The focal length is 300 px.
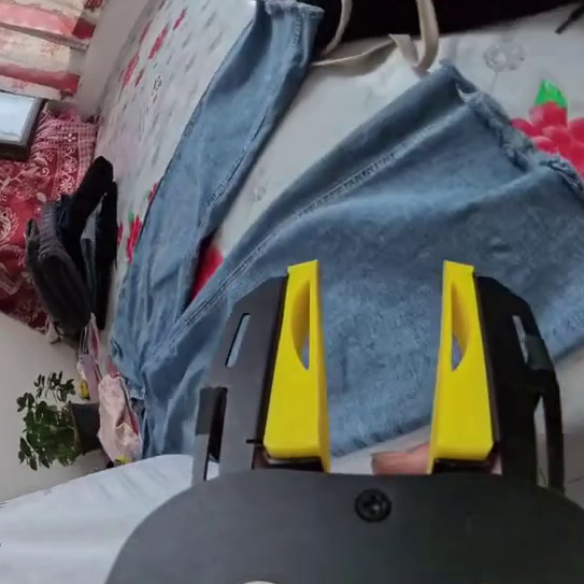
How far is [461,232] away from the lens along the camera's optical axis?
18.3 centimetres

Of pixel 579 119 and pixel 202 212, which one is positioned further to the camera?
pixel 202 212

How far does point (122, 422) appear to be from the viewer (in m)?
0.894

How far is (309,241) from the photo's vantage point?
0.987 feet

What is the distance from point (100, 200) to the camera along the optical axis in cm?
96.5

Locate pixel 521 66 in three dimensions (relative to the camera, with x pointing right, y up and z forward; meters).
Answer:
(0.185, 0.196, 0.160)

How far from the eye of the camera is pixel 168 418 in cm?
56.2

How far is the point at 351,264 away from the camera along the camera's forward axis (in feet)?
0.897

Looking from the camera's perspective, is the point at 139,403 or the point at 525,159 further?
the point at 139,403

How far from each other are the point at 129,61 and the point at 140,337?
1533 mm

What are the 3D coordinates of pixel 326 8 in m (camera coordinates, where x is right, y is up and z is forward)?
(0.018, 0.315, 0.246)

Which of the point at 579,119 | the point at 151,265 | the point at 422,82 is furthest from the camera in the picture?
the point at 151,265

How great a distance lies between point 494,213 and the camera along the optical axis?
16.4cm

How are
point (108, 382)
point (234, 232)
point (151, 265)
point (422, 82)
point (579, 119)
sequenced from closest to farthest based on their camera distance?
point (579, 119), point (422, 82), point (234, 232), point (151, 265), point (108, 382)

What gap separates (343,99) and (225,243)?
0.256 meters

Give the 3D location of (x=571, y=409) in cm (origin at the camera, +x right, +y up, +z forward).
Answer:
(19.6, -9.3, 14.7)

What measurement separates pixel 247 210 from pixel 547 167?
1.146 feet

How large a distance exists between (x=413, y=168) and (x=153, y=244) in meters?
0.609

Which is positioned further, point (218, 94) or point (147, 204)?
point (147, 204)

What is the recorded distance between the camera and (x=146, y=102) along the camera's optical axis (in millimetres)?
861

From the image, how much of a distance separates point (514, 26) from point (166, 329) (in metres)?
0.697

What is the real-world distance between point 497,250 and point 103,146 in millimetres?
1814

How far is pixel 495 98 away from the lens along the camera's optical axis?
0.596ft
